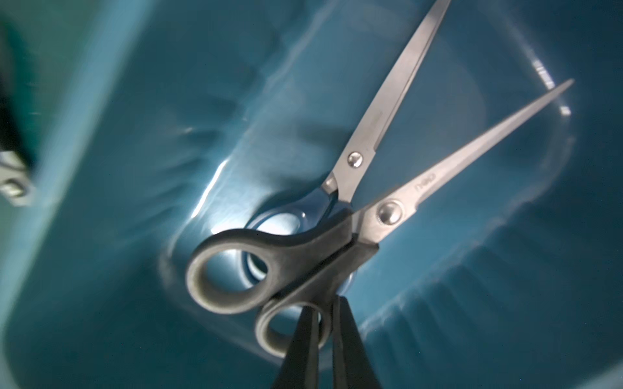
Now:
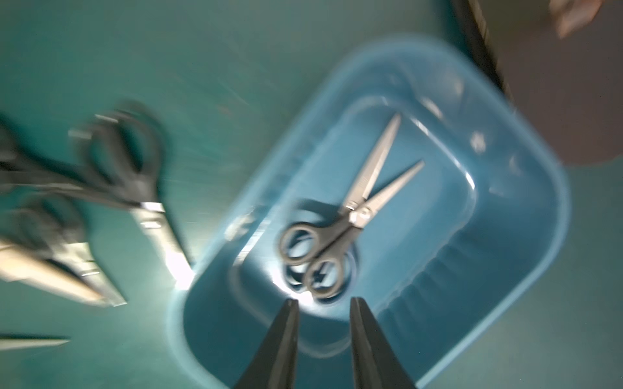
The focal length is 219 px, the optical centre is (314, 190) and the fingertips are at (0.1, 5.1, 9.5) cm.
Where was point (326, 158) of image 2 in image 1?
[308, 68]
